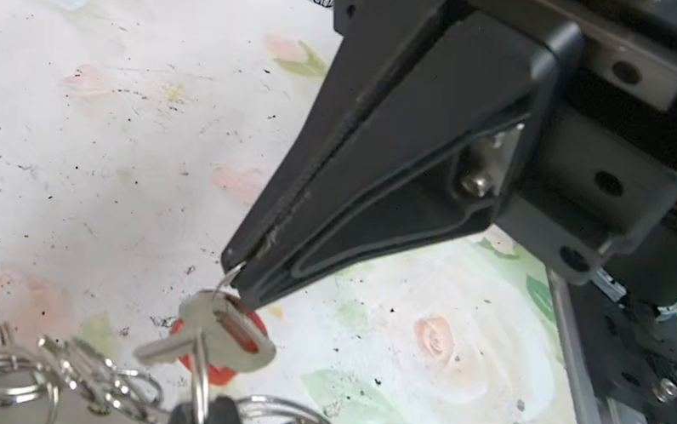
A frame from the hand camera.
[INFO] nearer item, point (129,172) vs point (594,128): Point (594,128)
[INFO] point (93,310) camera depth: 26.8 cm
[INFO] point (537,60)/point (382,203) closer to camera: Point (537,60)
[INFO] viewer distance to point (671,385): 40.2 cm
[INFO] distance from camera to point (476,321): 38.5 cm
